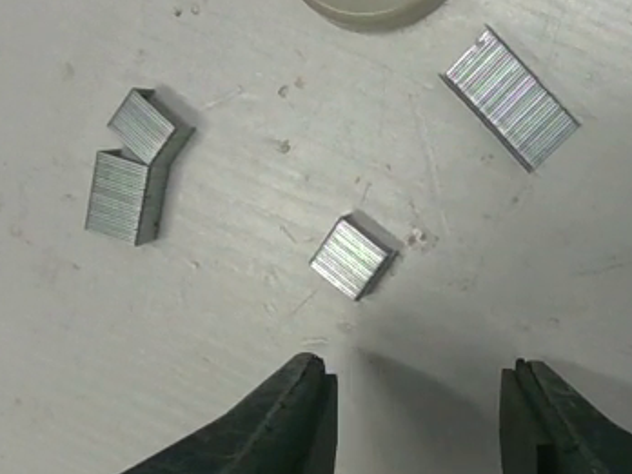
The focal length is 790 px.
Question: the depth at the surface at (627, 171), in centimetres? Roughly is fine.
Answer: 14

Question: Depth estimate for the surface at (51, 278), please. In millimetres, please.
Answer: 189

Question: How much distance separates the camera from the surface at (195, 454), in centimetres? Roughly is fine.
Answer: 10

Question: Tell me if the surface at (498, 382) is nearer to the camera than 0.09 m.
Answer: nope

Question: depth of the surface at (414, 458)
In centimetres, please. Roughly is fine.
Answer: 17

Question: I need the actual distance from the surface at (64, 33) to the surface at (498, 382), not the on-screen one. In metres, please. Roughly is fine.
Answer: 0.12

